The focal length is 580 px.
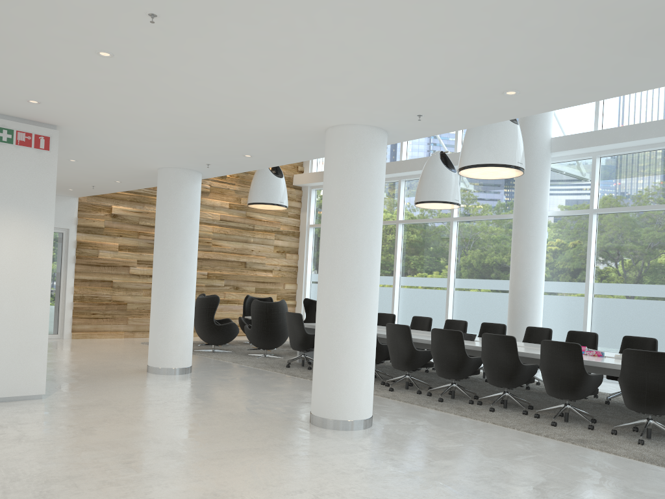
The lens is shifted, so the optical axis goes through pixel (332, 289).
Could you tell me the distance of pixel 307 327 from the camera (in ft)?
35.4

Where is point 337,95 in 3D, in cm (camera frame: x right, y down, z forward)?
(4, -168, 497)

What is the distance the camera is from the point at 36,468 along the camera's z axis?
421cm

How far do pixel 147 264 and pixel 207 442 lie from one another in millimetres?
9382

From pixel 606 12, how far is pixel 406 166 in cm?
1058

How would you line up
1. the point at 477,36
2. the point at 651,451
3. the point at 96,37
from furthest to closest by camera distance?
the point at 651,451 → the point at 96,37 → the point at 477,36

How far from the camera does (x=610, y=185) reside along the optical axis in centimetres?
1091

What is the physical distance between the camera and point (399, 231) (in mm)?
14408

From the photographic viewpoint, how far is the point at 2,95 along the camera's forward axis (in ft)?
18.1

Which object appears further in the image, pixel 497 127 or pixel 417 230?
pixel 417 230

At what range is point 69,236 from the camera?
12.5 m

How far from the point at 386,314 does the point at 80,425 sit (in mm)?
7223

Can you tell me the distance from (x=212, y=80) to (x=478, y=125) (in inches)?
101

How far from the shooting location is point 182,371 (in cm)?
871

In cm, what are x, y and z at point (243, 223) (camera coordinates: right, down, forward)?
(-236, -176, 1535)

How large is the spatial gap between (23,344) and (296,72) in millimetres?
4312

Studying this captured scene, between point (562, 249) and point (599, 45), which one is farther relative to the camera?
point (562, 249)

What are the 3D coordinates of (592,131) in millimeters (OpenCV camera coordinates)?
(4808, -2916, 10645)

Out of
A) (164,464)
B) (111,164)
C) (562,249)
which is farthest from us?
(562,249)

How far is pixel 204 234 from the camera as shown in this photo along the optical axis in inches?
576

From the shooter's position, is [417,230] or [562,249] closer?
[562,249]

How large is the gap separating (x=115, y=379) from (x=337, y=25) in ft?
19.8

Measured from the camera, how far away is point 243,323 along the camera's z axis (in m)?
13.2
